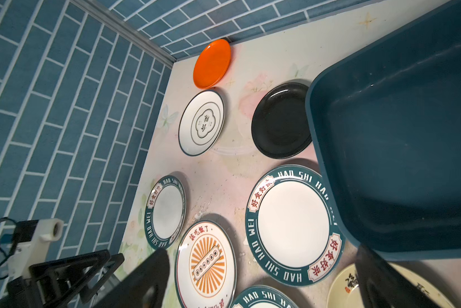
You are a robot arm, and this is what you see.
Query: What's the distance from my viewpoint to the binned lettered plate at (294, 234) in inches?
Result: 12.8 inches
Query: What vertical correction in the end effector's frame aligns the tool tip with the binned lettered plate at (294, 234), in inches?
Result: down: 7.3 inches
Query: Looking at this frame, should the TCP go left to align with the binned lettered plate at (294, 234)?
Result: no
